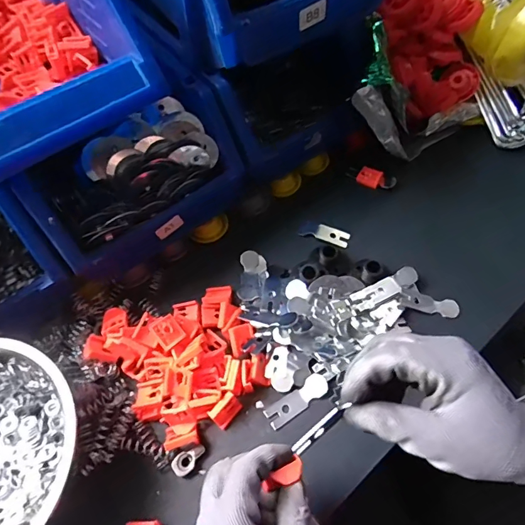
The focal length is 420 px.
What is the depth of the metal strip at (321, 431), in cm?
26.9
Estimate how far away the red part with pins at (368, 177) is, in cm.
52.9
